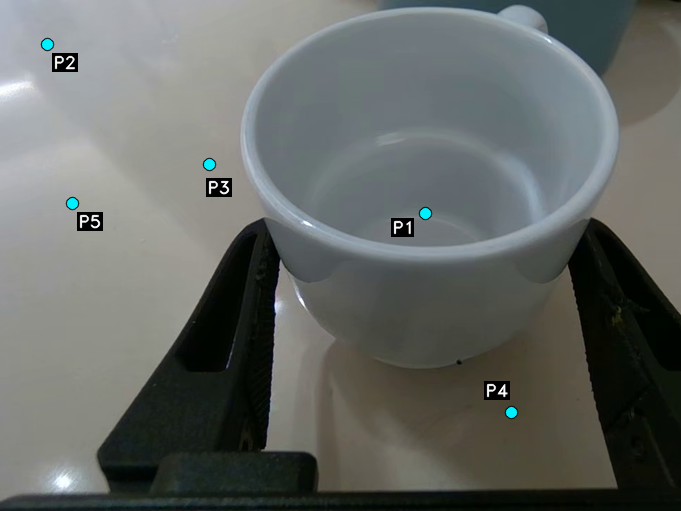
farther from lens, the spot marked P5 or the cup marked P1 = The spot marked P5
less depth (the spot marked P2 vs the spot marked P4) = The spot marked P4
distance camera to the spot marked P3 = 0.188 meters
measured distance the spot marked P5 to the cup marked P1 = 0.140 meters
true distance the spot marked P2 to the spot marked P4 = 0.288 meters
